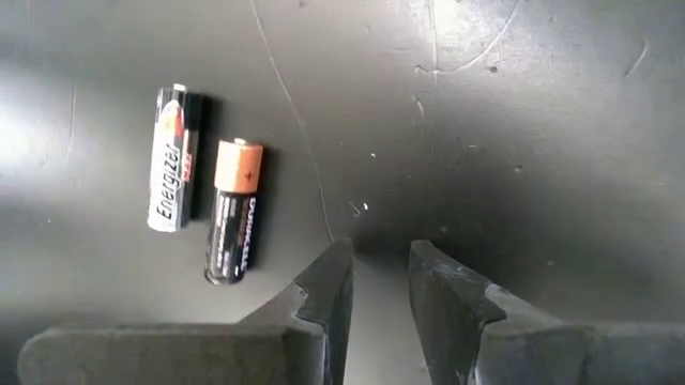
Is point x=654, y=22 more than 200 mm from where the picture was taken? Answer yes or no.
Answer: No.
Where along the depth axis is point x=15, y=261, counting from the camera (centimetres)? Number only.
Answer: 15.8
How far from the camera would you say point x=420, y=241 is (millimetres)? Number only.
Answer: 103
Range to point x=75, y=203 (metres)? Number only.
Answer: 0.143
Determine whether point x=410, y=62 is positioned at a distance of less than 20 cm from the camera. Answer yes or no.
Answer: Yes.
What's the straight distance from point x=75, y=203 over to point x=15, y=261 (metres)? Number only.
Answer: 0.049
